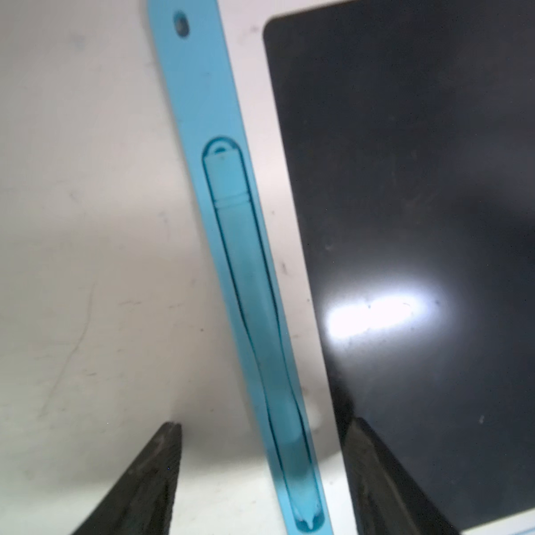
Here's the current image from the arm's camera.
Operator: Suppose this picture is shown in an ordinary, unmirrored preview. Does the tablet at (468,143) appear on the left or right side of the turquoise stylus at (221,157)?
Robot: Right
Operator: To slide the tablet at (468,143) to the horizontal centre of the photo, which way should it move, left or right?
Robot: Left
